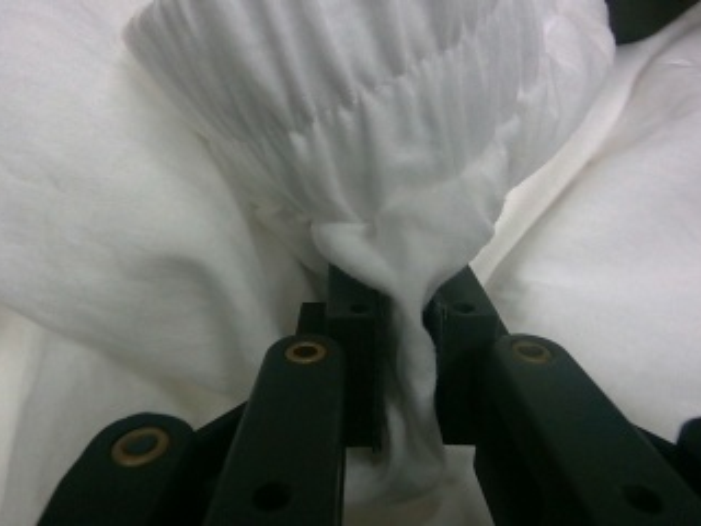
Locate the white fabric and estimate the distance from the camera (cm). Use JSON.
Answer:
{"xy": [408, 286], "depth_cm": 8.3}

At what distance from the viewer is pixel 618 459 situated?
5.1 cm

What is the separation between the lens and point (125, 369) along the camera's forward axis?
10.9 cm

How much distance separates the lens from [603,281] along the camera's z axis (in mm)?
128

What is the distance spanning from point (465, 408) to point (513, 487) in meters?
0.016

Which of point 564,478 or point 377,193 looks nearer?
point 564,478

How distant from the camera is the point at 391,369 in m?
0.083

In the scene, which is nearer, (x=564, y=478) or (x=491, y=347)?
(x=564, y=478)

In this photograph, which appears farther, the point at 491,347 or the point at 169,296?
the point at 169,296

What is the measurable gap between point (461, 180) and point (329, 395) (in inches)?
1.88

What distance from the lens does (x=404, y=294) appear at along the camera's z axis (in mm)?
82

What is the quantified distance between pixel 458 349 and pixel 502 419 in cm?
1.4

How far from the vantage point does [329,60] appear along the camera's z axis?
0.076 metres

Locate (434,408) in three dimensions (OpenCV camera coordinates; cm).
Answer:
(1.4, 2.4, 7.9)

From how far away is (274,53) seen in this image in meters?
0.076

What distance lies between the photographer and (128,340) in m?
0.105

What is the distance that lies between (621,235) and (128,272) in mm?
133

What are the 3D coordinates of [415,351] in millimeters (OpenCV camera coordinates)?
(11, 15, 79)
